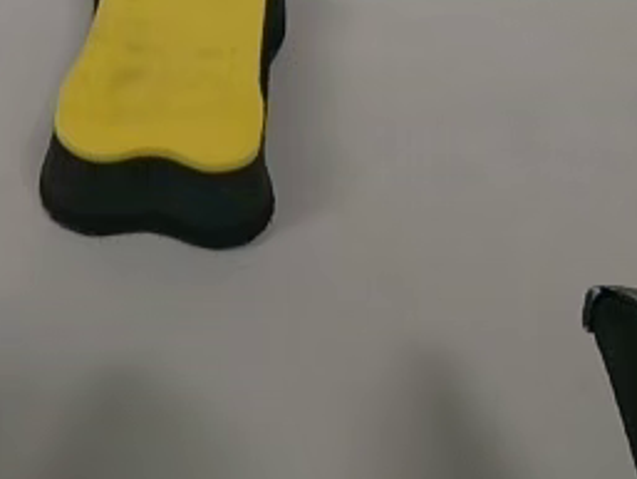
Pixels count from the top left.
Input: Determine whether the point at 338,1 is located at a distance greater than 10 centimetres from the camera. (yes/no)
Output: Yes.
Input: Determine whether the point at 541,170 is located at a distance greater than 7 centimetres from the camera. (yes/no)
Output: Yes.
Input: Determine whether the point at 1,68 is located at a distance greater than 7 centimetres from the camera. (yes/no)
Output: Yes.
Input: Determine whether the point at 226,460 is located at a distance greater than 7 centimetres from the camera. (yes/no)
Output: Yes.
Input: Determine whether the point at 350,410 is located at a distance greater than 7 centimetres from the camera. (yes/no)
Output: Yes.
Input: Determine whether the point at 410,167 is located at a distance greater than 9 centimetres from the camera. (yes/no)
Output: Yes.
